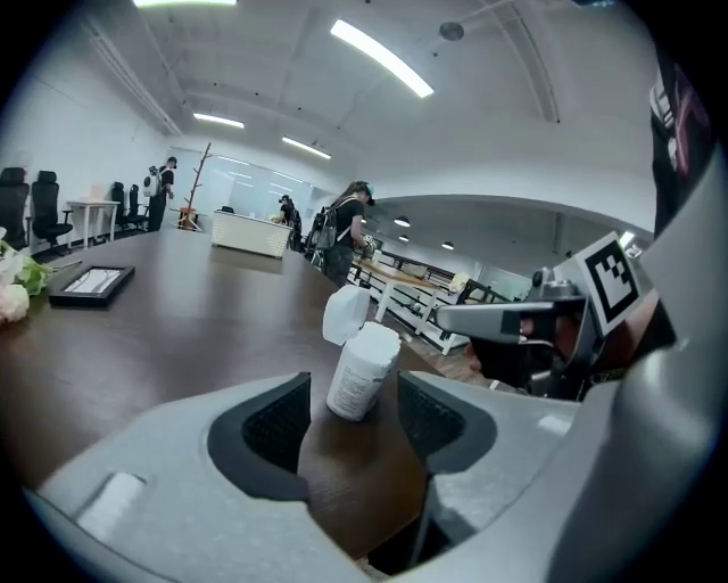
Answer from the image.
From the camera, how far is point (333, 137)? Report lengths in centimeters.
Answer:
About 358.0 cm.
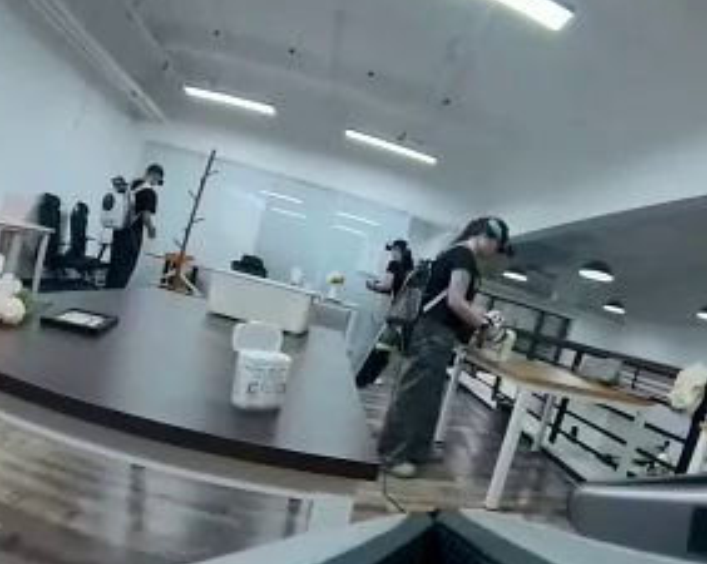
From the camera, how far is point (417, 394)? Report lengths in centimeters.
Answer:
About 205.0 cm.
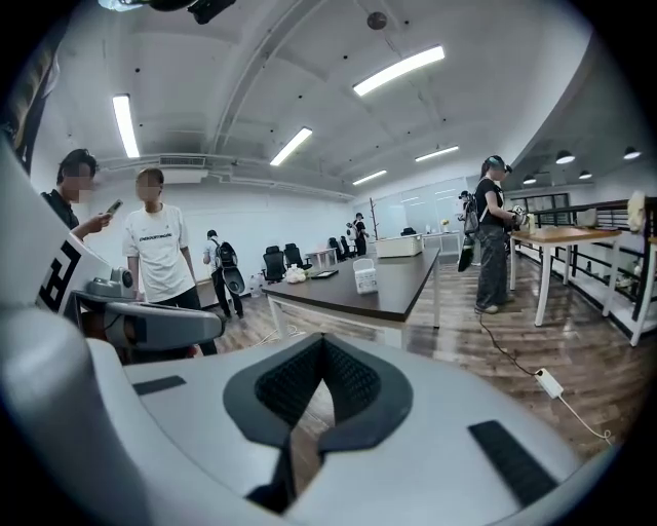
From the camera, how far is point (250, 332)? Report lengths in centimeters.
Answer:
About 184.6 cm.
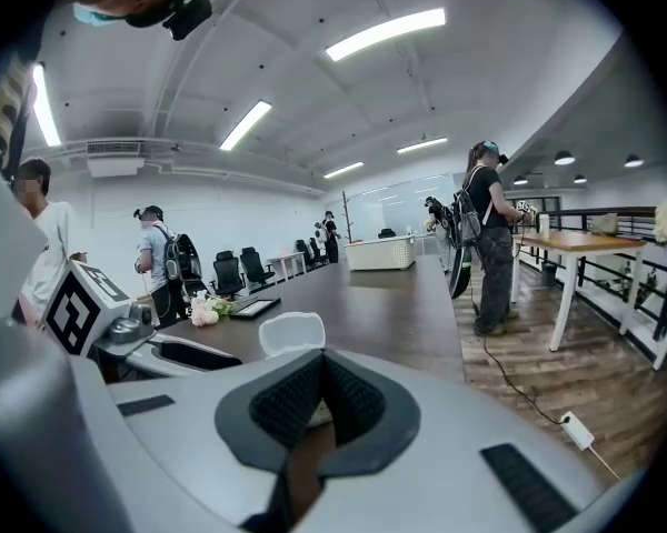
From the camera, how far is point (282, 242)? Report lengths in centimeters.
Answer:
About 461.9 cm.
